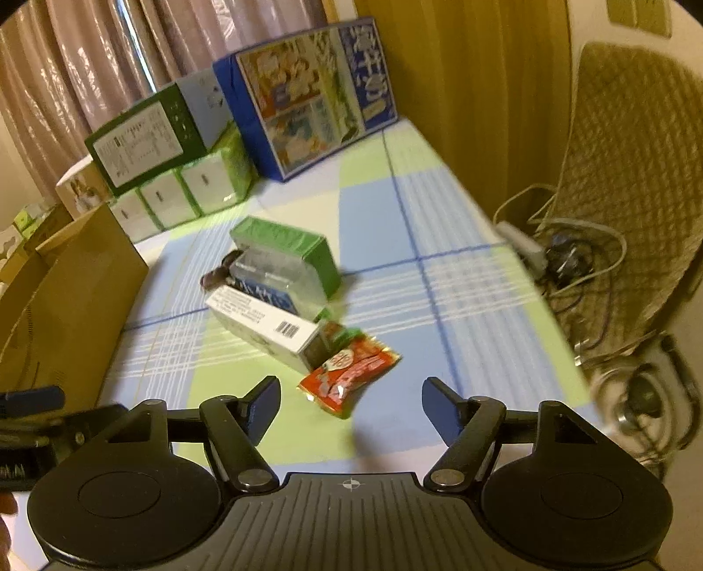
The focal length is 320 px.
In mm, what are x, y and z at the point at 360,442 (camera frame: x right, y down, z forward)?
(6, 93, 206)

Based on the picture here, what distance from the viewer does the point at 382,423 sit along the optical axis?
0.695 ft

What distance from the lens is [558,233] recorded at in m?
0.699

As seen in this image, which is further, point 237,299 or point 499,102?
point 499,102

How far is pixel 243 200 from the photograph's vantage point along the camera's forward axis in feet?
1.597

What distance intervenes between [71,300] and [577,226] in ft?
3.107

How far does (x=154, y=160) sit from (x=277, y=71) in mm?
232

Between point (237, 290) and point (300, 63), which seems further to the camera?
point (300, 63)

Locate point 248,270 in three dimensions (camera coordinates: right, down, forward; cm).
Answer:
(-8.8, -2.8, 27.4)

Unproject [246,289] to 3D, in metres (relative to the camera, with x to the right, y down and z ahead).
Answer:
(-0.094, -0.013, 0.286)

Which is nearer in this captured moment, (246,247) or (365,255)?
(246,247)

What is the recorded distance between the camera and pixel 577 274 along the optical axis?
612 mm

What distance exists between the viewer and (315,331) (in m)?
0.231

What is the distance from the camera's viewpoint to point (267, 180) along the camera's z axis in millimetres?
518

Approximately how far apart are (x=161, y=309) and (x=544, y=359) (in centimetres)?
40.5

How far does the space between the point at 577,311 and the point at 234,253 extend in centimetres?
66.9

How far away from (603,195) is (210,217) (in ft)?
2.525

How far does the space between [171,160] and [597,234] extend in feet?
2.765

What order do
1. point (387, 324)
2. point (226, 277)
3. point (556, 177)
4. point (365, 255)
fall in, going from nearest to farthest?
1. point (387, 324)
2. point (226, 277)
3. point (365, 255)
4. point (556, 177)

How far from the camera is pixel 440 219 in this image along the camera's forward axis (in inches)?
13.53

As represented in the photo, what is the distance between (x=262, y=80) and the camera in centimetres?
38.0

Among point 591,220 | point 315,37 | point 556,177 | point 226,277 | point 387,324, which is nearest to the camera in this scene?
point 387,324

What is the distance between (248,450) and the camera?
0.220 feet
